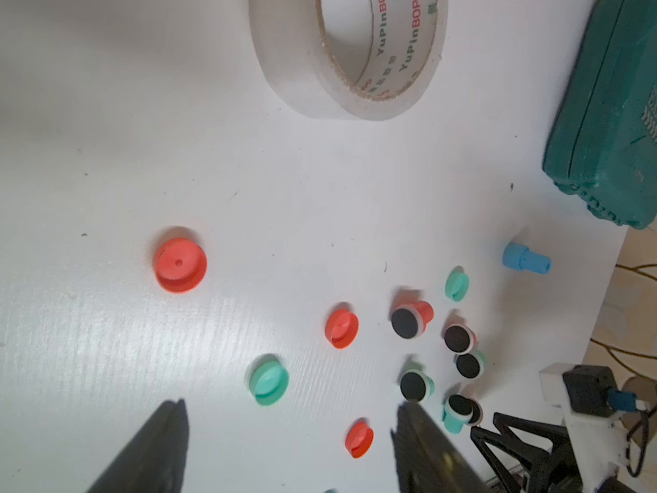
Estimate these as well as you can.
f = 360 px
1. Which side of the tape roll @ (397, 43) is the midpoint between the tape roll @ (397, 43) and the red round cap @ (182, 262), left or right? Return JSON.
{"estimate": "left"}
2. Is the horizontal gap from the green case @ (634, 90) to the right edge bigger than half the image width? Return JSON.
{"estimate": "no"}
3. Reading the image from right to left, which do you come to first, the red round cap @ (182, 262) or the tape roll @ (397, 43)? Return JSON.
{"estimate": "the tape roll"}
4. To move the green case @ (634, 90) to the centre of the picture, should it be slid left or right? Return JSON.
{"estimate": "left"}
